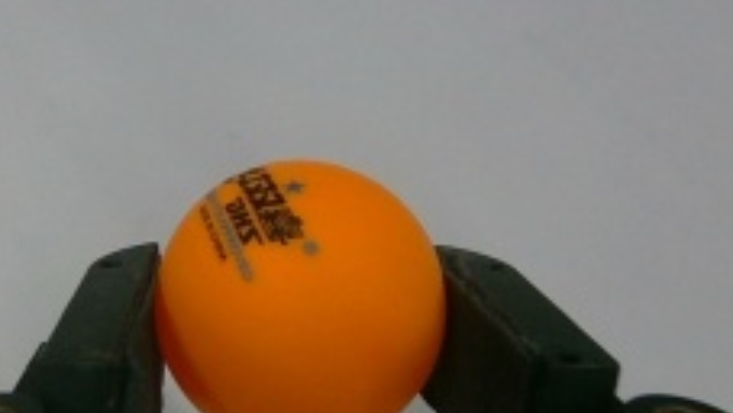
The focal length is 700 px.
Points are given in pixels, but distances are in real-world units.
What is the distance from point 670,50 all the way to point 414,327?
0.214 m

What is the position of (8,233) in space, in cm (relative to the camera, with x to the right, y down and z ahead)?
(-9.5, 0.7, 17.4)

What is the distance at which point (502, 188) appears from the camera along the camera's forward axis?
21.4 cm

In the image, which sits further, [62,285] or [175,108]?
[175,108]

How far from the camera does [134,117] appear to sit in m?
0.201

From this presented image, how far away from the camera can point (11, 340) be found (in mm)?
160

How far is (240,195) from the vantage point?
0.248ft

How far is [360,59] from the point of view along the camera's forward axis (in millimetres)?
229

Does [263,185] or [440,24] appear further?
[440,24]

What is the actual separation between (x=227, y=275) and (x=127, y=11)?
0.584 feet

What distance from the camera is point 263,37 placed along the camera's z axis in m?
0.226

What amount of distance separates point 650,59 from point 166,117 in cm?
16.0

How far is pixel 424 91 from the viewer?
8.97 inches

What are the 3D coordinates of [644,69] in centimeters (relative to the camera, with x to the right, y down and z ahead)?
(8.8, -4.4, 25.1)

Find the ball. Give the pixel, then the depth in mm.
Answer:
[301,301], 69 mm

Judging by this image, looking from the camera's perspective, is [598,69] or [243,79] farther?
[598,69]

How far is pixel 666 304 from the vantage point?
20.6 cm
